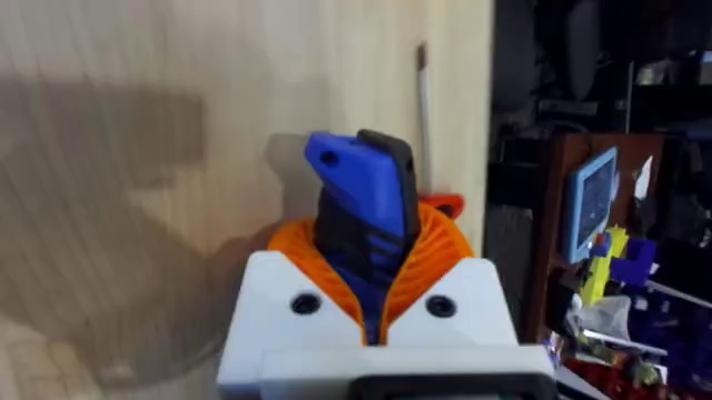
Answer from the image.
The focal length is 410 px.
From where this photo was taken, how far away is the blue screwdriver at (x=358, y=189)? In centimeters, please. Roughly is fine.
Around 16 centimeters.

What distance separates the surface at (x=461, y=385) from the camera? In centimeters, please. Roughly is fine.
10 centimeters from the camera.

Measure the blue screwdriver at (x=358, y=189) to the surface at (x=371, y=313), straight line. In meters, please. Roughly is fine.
Close to 0.05 meters.

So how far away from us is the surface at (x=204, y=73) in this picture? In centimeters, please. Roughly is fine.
About 16 centimeters.

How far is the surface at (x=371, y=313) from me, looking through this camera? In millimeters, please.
167 millimeters.

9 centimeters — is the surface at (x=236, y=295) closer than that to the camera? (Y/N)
N.

